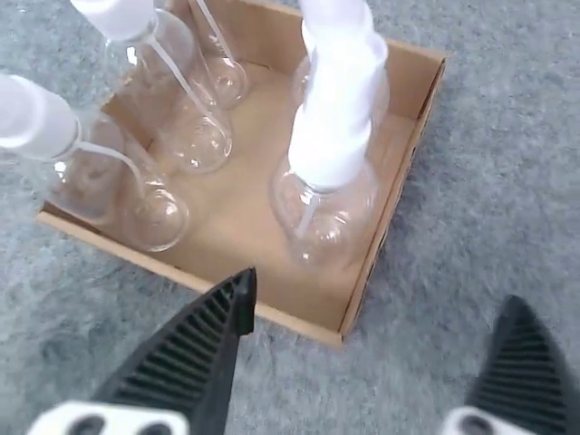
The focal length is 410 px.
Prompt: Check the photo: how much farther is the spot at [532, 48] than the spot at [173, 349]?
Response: 0.20 m

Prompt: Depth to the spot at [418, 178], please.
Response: 0.26 m

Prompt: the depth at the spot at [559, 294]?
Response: 0.23 m

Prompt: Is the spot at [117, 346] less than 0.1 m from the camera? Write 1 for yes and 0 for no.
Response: 0

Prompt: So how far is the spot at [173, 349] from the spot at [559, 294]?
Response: 0.23 m

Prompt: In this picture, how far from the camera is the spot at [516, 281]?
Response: 0.23 m

